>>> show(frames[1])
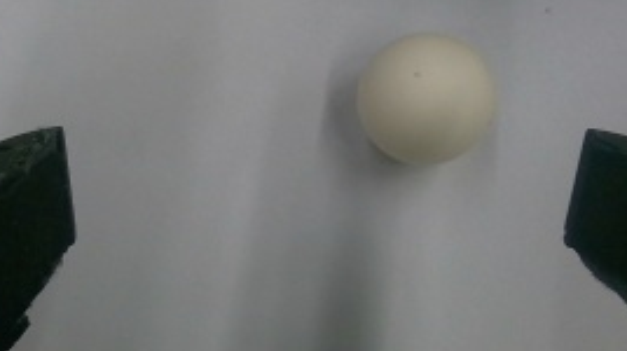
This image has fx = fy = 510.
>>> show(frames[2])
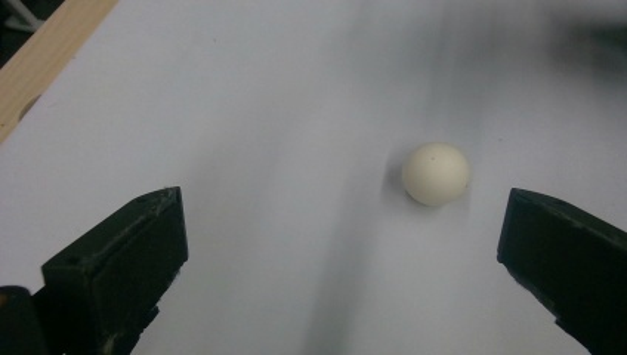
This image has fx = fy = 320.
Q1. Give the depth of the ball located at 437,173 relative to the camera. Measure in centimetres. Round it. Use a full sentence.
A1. The z-distance from the camera to the ball located at 437,173 is 18 cm.

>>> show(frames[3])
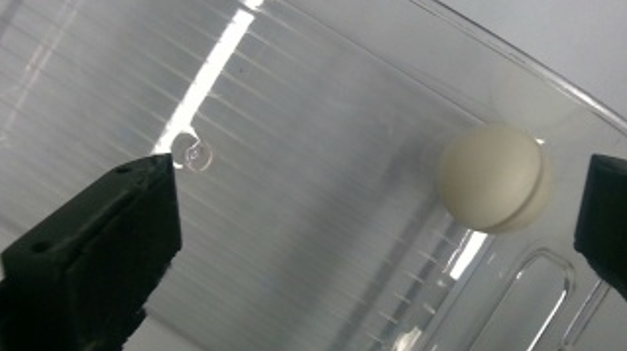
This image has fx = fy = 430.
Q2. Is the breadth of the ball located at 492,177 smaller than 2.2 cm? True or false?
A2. false

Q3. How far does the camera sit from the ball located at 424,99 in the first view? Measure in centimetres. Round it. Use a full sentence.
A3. From the look of it, the ball located at 424,99 in the first view is 14 cm from the camera.

